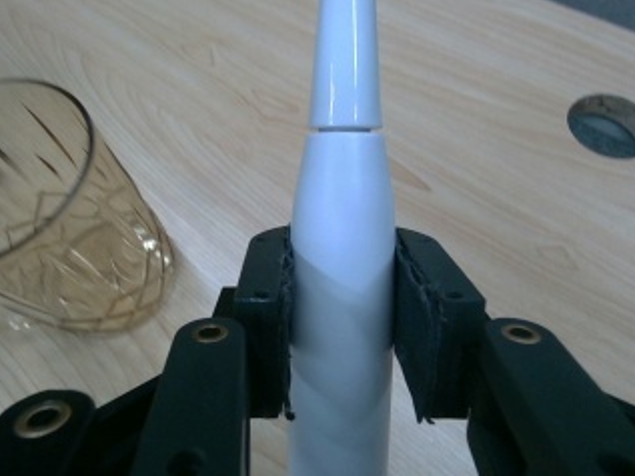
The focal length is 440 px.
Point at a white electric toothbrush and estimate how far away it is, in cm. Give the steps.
Location: (343, 227)
Endpoints: (291, 235), (393, 236)
Span in the image = √((393 - 291)² + (236 - 235)²) = 102 px
Physical span ≈ 2.1 cm
Depth = focal length · physical span / span in the image = 440 · 2.1 / 102 = 9.1 cm
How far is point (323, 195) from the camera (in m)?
0.086
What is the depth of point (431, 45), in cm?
29.6
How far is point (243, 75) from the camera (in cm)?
29.4
